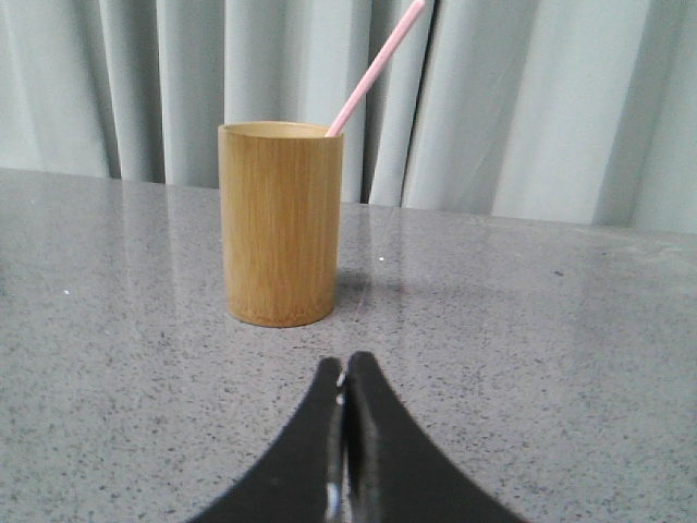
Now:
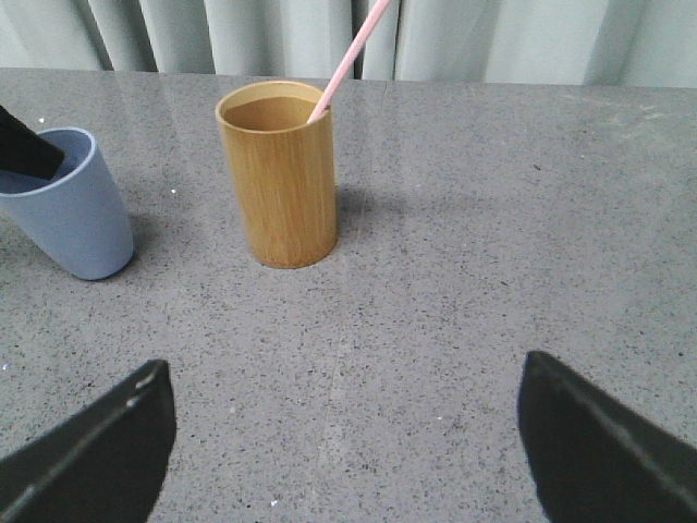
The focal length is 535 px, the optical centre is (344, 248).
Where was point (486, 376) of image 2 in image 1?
[530, 450]
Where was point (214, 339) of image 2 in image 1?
[162, 384]
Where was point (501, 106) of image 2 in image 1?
[512, 230]
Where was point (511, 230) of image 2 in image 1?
[538, 317]
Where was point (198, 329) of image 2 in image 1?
[145, 373]
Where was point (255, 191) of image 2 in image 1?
[247, 212]
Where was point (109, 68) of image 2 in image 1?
[117, 177]
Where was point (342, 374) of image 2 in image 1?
hidden
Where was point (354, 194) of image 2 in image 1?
[356, 275]
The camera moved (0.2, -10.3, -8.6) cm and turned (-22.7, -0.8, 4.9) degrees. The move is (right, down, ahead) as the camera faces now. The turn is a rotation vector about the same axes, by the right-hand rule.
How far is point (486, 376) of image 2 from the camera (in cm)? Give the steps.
In image 1: (530, 450)
Lens distortion: small
With the camera's turn undone = (530, 450) rotated by (22.7, 0.8, -4.9) degrees = (534, 214)
Shift in y = 214 - 376 = -162 px
Pixels from centre = 214 - 248 = -34 px
Depth = (focal length · move down - pixels from centre · move ahead) / shift = (535 · (-10.3) - (-34) · (-8.6)) / (-162) = (-5510.5 - 292.4) / (-162) = -5802.9 / (-162) = 35.8 cm
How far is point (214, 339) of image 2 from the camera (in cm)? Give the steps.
In image 1: (162, 384)
Lens distortion: small
With the camera's turn undone = (162, 384) rotated by (22.7, 0.8, -4.9) degrees = (178, 183)
Shift in y = 183 - 339 = -156 px
Pixels from centre = 183 - 248 = -65 px
Depth = (focal length · move down - pixels from centre · move ahead) / shift = (535 · (-10.3) - (-65) · (-8.6)) / (-156) = (-5510.5 - 559) / (-156) = -6069.5 / (-156) = 38.9 cm
